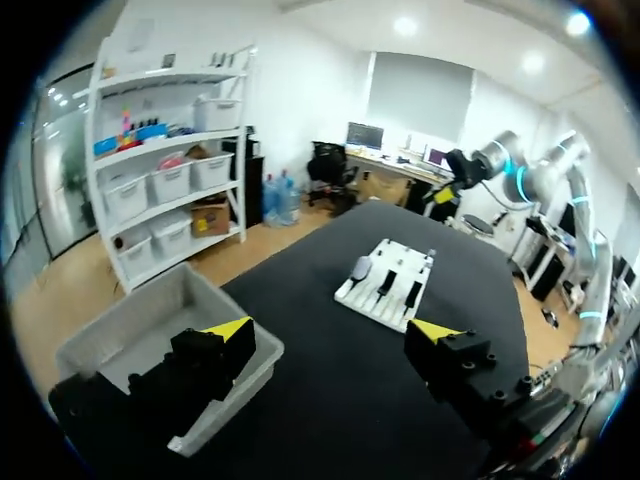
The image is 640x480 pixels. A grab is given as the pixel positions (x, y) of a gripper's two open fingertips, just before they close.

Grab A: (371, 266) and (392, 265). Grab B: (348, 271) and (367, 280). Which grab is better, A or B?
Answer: B

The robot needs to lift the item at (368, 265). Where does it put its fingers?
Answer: [[351, 268], [370, 277]]

